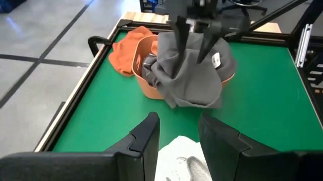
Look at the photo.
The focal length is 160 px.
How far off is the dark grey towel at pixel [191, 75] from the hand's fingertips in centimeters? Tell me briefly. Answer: About 31.3 cm from the dark grey towel at pixel [191, 75].
